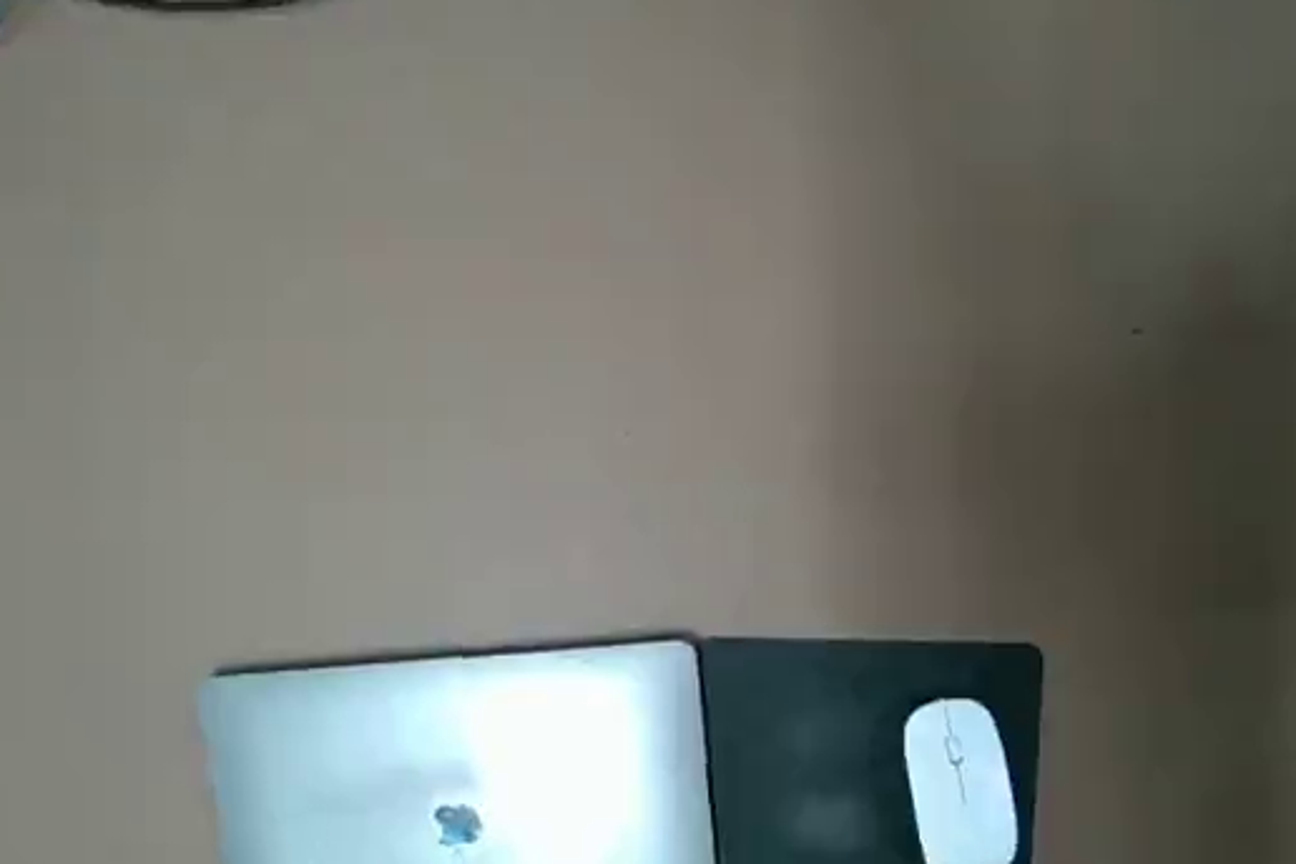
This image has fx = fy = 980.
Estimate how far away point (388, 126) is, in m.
0.56
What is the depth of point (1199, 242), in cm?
55.5
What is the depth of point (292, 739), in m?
0.59
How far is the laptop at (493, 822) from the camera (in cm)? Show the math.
Physical span: about 30.3 cm
Edges: (222, 844), (708, 806)
Span in pixels = sqrt((708 - 222)^2 + (844 - 806)^2) = 487 px
Depth = focal length * physical span / span in pixels = 980 * 30.3 / 487 = 61.0 cm
